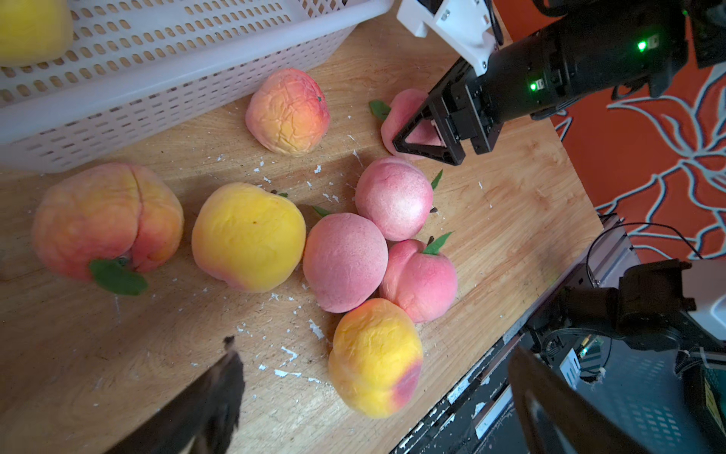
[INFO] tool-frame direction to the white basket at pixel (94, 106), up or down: Up.
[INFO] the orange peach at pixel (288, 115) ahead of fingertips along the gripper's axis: 163 mm.
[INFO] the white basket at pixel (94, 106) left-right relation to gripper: Left.
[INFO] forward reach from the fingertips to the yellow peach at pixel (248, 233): 85 mm.
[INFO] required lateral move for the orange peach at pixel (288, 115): Left.
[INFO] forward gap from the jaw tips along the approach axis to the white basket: 70 mm.
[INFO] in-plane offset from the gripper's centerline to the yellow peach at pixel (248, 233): Left 79 mm, then up 4 mm.
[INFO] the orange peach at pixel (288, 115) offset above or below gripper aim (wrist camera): Up 65 mm.
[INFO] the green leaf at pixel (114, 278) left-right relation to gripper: Left.
